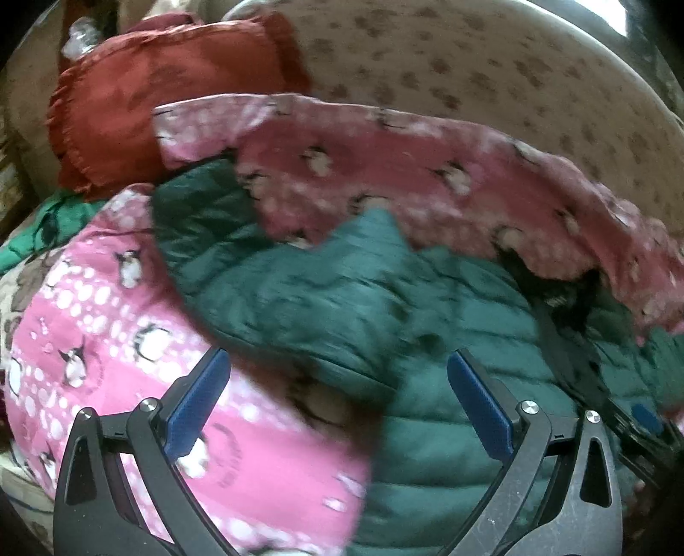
Distance of the spot at pixel 243,92 from the lens in cm? Answer: 29.6 cm
how far apart the spot at pixel 259,72 and the spot at pixel 246,348
Use cm. Answer: 39.3 cm
Range to the spot at pixel 219,487 in cm? Answer: 12.9 cm
How far is the spot at pixel 259,72 from me, looking through this camera in cm? Answer: 30.2 cm
Could you estimate how much farther the spot at pixel 251,266 is from the camera than the spot at pixel 246,348 in cm? Answer: 8.7 cm
What's the distance to the spot at pixel 448,147 from the camera position in cm? Answer: 29.1 cm
